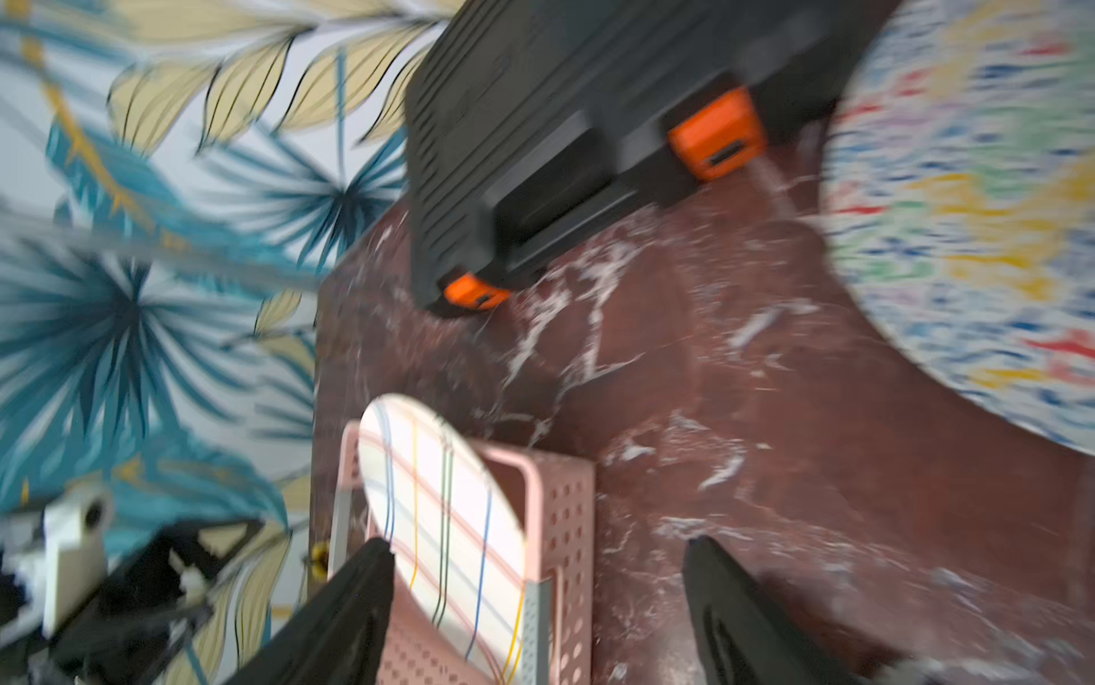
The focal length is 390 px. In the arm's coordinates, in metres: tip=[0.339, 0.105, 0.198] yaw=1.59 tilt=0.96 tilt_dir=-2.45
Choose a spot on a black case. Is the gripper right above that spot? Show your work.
Black case: at (553, 89)
Spot straight below the gripper: (749, 486)
Gap right in the picture ≈ -0.080 m
Gap up in the picture ≈ 0.254 m
Picture right, in the arm's axes = (cos(yaw), sin(yaw)) = (cos(1.59), sin(1.59)) = (-0.019, 1.000)
Picture up, in the arm's axes = (-sin(yaw), cos(yaw)) = (-1.000, -0.019)
Move = gap right · picture right + gap up · picture up = -0.080 · (-0.019, 1.000) + 0.254 · (-1.000, -0.019) = (-0.252, -0.085) m
Target = tip + move = (0.339, 0.105) + (-0.252, -0.085) = (0.087, 0.020) m
Length of the move = √((-0.252)² + (-0.085)²) = 0.266 m
Lined up (within 0.02 m)? 0.266 ≥ 0.02, so no
